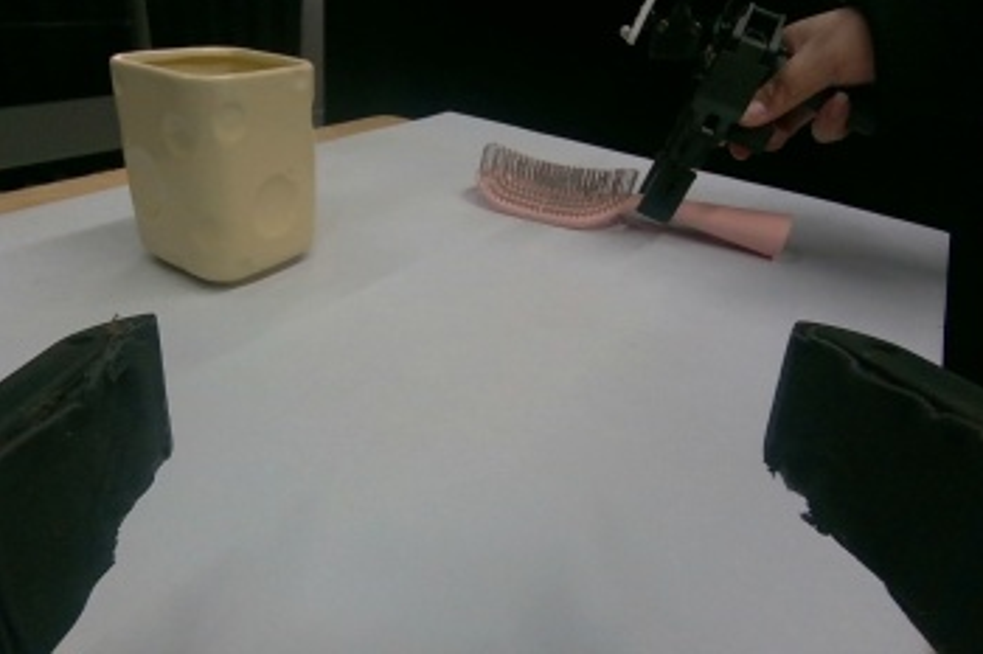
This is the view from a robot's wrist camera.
Prompt: Sweeping your eyes across the image from right to left, which do you reach first, the pink hairbrush or the cup?
Response: the pink hairbrush

Prompt: Which way would a fan aimed from the cup at the pink hairbrush push the air, left or right as seen by the camera?
Response: right

Prompt: Assuming the pink hairbrush and the cup were identical in real size, which would cover fewer pixels, the cup or the pink hairbrush?
Response: the pink hairbrush

Prompt: If a depth image from this camera shows near things brighter, would the pink hairbrush appear darker than the cup?
Response: yes

